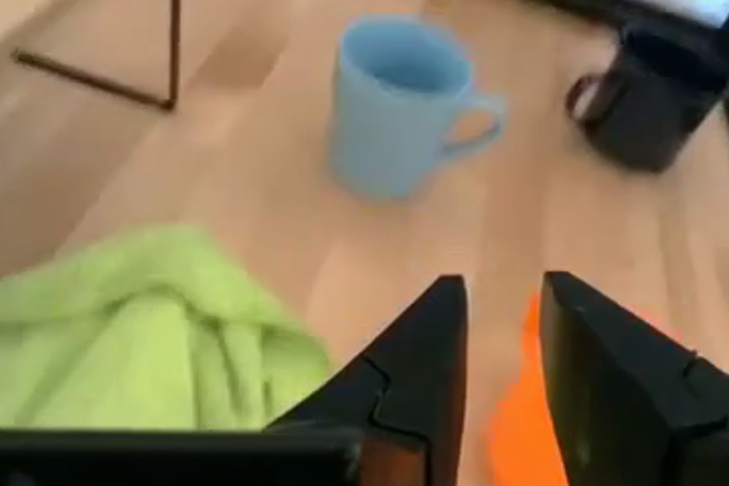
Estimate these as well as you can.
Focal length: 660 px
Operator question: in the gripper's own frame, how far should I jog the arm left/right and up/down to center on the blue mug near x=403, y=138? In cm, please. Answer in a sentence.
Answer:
Move the gripper 3 cm to the left and 5 cm down.
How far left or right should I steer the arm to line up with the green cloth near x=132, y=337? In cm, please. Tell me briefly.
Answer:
Something like 15 cm to the left.
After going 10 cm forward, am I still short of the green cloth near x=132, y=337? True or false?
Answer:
True.
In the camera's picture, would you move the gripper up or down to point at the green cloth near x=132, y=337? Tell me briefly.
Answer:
Nudge it down.
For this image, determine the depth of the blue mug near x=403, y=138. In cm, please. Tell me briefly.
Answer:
The depth is 41 cm.
